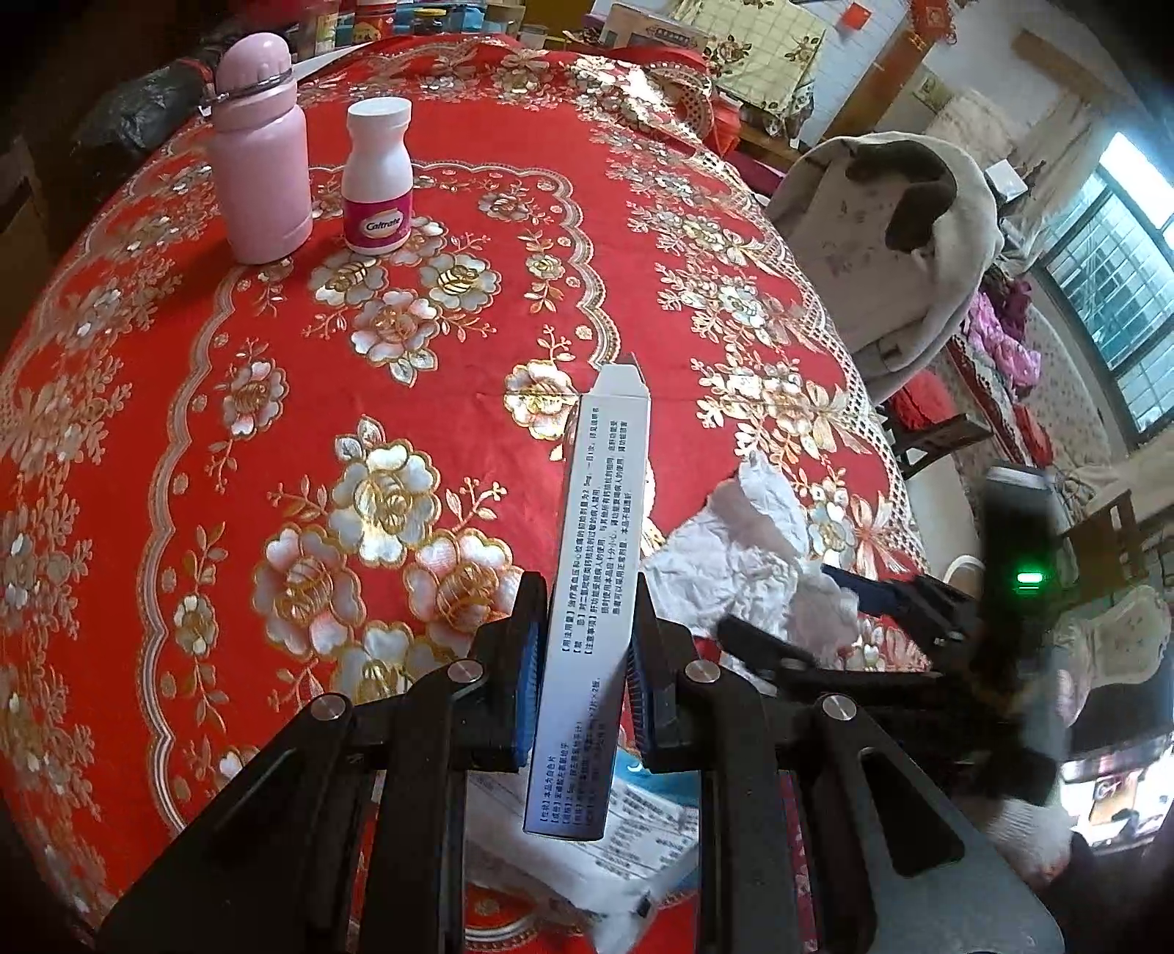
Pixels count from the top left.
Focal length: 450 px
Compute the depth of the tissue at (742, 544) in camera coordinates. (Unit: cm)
The depth is 23.5cm.
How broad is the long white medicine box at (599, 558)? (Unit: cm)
Something like 1.7cm.
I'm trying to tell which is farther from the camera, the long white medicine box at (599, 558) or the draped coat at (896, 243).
That would be the draped coat.
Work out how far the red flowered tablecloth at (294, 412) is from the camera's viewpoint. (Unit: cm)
Close to 20.2cm.
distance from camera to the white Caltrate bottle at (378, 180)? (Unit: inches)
Depth: 8.4in.
